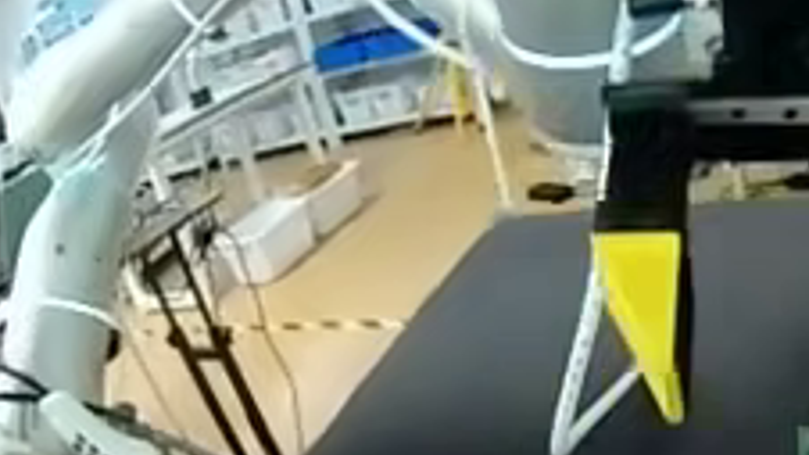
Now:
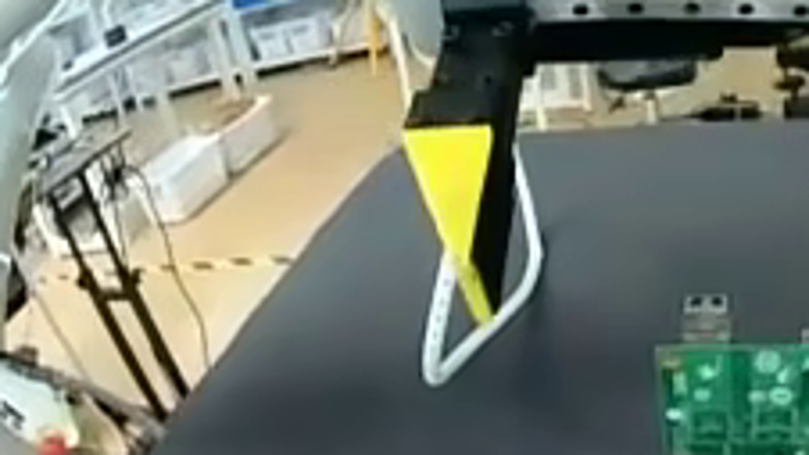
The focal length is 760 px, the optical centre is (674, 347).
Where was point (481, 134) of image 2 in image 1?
[669, 240]
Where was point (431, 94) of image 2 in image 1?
[610, 198]
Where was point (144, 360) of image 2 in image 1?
[234, 416]
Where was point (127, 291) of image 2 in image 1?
[218, 350]
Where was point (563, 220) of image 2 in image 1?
hidden
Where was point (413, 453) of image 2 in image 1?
out of view
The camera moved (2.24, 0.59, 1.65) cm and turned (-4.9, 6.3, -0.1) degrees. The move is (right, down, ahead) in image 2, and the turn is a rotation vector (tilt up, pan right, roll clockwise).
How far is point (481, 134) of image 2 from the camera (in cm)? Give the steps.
In image 1: (669, 240)
Lens distortion: too large to triangulate
Depth by eye ≈ 14.9 cm
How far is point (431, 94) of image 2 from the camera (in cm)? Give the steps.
In image 1: (610, 198)
Lens distortion: too large to triangulate
Depth by eye ≈ 15.7 cm
